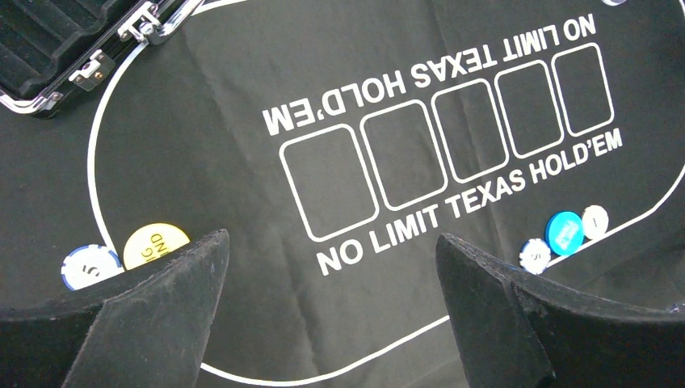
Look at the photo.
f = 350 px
- Is the white chip located at (535, 252) on the left or right of the gripper as seen in the photo?
- Right
- Is 10 centimetres more than the distance from the fingertips to the yellow button? Write 1 for yes and 0 for no.
- 0
- How much more forward travel do the fingers need to be level with the white chip located at (535, 252)? Answer in cm. Roughly is fine. Don't use digits.
- Eleven centimetres
